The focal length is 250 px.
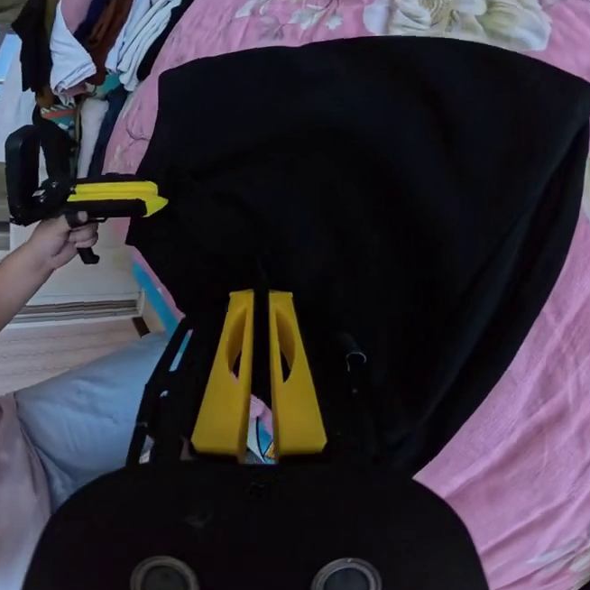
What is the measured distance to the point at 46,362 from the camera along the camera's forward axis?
1023mm

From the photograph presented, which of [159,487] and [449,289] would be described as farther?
[449,289]

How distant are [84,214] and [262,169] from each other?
0.183 meters

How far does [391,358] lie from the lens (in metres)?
0.166

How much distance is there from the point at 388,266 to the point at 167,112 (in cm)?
33.9

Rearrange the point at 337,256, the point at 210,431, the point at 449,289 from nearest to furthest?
the point at 210,431 → the point at 449,289 → the point at 337,256

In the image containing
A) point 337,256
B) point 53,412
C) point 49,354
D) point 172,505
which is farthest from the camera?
point 49,354

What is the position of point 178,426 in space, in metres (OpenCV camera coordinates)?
(-0.031, 0.036, 0.059)

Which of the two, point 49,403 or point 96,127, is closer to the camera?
point 49,403

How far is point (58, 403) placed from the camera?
0.267 meters

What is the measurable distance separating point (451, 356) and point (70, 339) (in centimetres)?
191.9

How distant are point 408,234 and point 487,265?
5.2cm

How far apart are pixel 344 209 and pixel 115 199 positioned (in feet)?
0.701

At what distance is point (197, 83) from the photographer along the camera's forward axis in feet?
0.731

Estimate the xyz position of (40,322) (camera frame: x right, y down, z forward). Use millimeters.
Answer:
(-1639, 187, 1100)

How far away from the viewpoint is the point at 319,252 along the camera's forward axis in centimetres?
18.6

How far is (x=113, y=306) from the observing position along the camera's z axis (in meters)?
1.556

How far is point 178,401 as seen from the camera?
6.5 centimetres

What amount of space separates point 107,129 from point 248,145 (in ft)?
2.467

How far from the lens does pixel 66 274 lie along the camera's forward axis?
1187 mm

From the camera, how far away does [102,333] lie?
1417mm

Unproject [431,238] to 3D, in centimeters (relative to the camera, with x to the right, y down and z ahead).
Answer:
(8.4, -3.3, 14.1)

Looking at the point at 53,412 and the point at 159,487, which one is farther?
the point at 53,412
